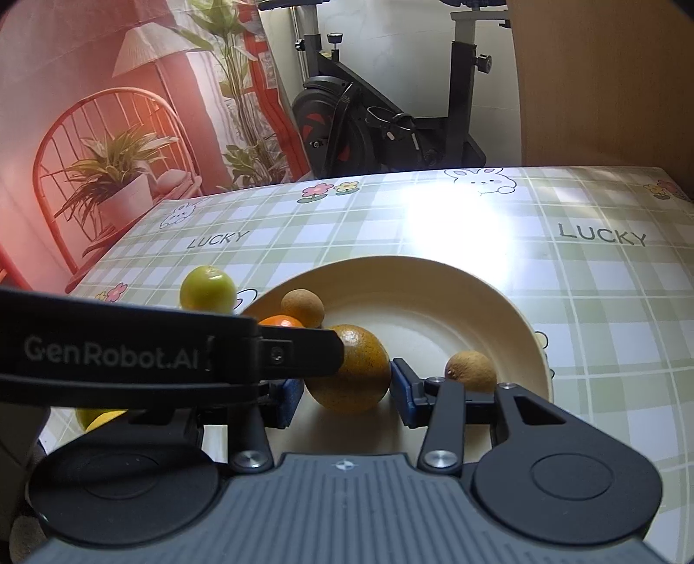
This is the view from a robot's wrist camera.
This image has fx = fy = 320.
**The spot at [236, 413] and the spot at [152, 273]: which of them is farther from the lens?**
spot at [152, 273]

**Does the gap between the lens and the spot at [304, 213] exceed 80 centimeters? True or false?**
false

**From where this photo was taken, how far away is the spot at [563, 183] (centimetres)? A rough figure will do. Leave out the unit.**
28

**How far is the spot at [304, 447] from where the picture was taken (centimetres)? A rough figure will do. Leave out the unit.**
15

